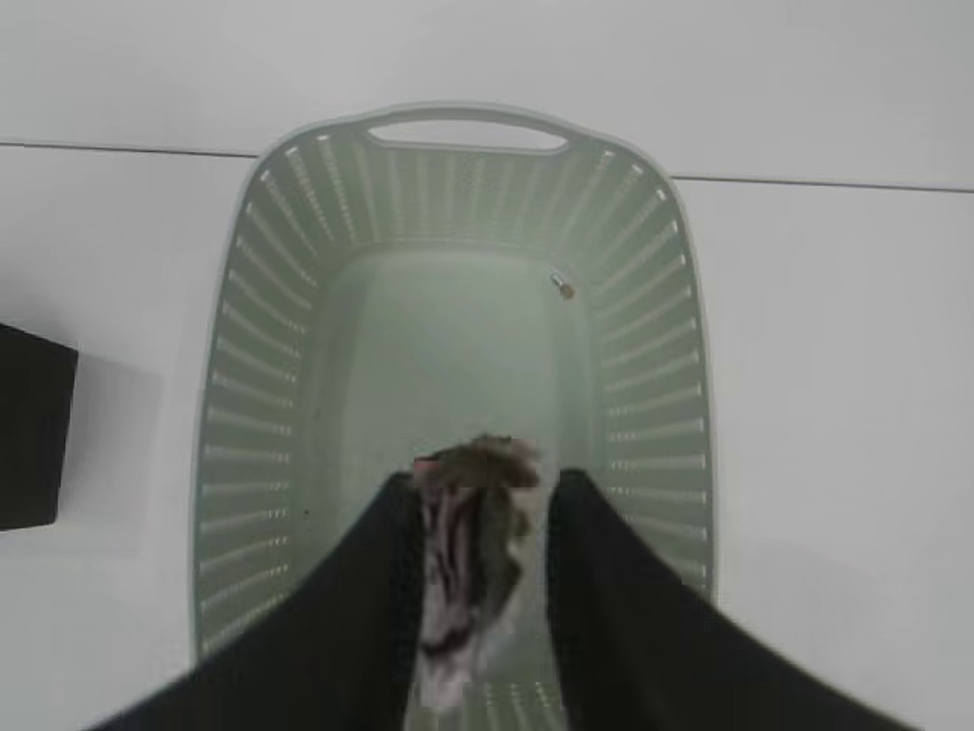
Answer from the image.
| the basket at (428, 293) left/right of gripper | Left |
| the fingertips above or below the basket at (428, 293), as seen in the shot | Below |
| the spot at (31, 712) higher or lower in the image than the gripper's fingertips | Lower |
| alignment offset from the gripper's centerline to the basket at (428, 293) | 2 centimeters to the left, then 5 centimeters down |
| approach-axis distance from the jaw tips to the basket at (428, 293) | 21 centimeters |
